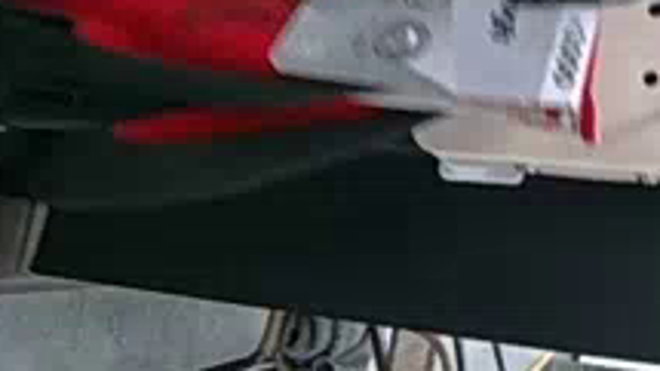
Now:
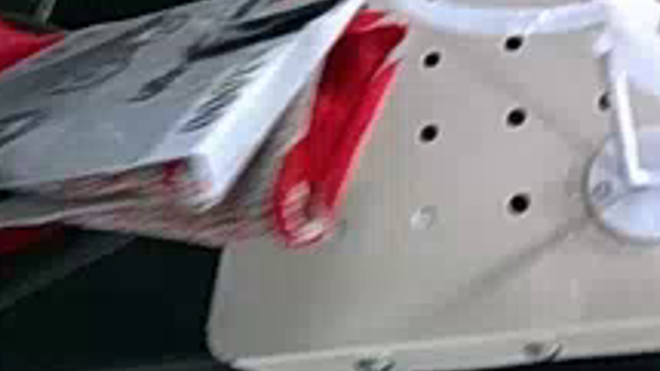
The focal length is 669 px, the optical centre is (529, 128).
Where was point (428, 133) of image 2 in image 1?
hidden
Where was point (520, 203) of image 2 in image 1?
[651, 78]
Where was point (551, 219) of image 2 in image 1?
out of view
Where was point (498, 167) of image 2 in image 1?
[638, 47]
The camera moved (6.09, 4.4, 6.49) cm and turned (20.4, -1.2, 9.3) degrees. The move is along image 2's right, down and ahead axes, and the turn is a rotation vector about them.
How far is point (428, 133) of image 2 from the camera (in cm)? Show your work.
Match in image 1: hidden, so can't triangulate
Depth: about 21.5 cm
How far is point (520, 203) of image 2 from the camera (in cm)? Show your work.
Match in image 1: (651, 78)
Lens distortion: small
Without the rotation = (651, 78) rotated by (-20.4, 1.2, -9.3) degrees = (680, 299)
Disparity in x = 680 - 520 = 160 px
Pixels from centre = 680 - 529 = 151 px
Depth = (focal length * move right - pixels from centre * move ahead) / disparity = (669 * 6.09 - 151 * 6.49) / 160 = (4074.21 - 979.99) / 160 = 3094.22 / 160 = 19.3 cm
